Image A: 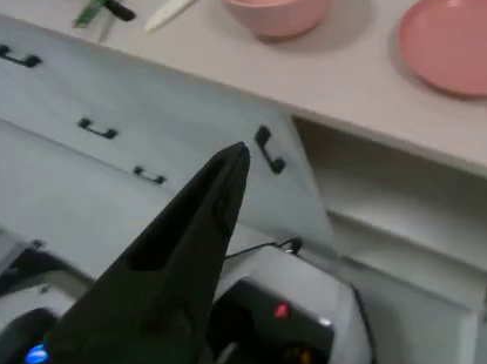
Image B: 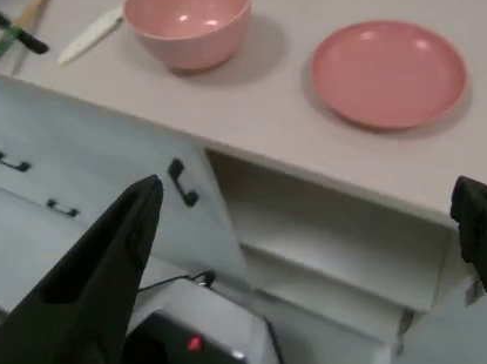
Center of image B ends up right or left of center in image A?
Right
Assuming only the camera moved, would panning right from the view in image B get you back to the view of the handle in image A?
No
